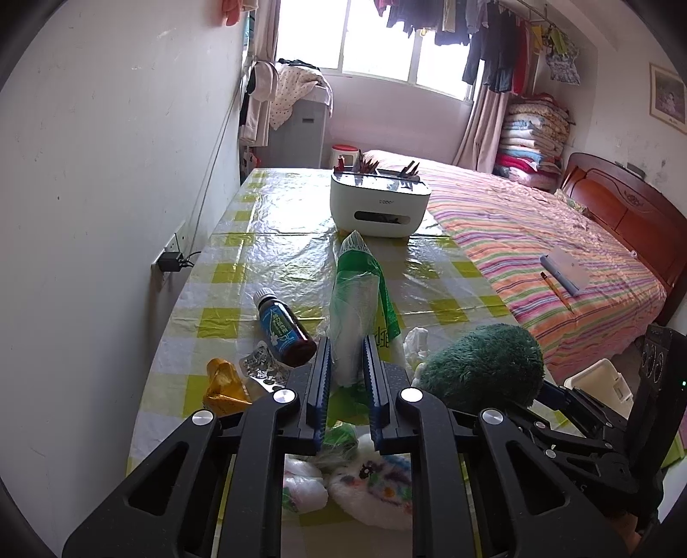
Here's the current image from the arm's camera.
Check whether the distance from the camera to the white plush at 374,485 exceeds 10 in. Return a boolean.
false
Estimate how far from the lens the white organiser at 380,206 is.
48.6 cm
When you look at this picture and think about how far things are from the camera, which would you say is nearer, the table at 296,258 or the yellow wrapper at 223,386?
the yellow wrapper
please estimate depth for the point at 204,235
96.0 cm
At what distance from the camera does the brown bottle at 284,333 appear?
27.6 cm
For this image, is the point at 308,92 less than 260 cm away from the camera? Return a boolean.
true
